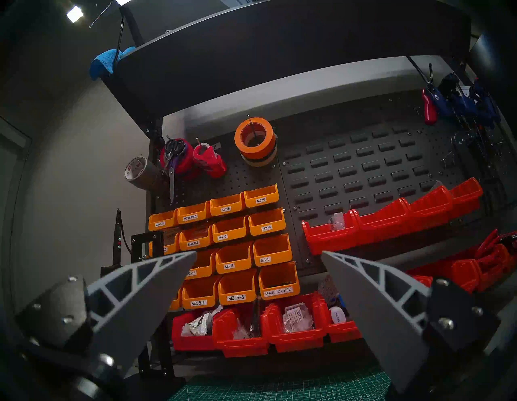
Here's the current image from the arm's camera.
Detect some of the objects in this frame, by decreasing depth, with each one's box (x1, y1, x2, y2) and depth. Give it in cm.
- orange tape roll: [234, 117, 277, 167]; 59.5 cm
- grey tape roll: [125, 156, 169, 196]; 53.4 cm
- blue cloth: [89, 46, 136, 80]; 47.4 cm
- clear plastic bag: [329, 212, 345, 231]; 40.6 cm
- clear plastic bag: [282, 303, 313, 333]; 40.0 cm
- clear plastic bag: [233, 319, 250, 340]; 38.3 cm
- red plastic bin: [302, 210, 359, 255]; 37.8 cm
- red plastic bin: [212, 303, 269, 358]; 36.7 cm
- red plastic bin: [351, 198, 410, 244]; 35.8 cm
- red plastic bin: [171, 308, 219, 351]; 35.1 cm
- red plastic bin: [261, 292, 326, 352]; 34.9 cm
- red plastic bin: [408, 186, 453, 232]; 34.5 cm
- green cutting mat: [169, 367, 390, 401]; 33.7 cm
- white bottle: [329, 306, 346, 324]; 32.2 cm
- red plastic bin: [319, 296, 362, 343]; 29.8 cm

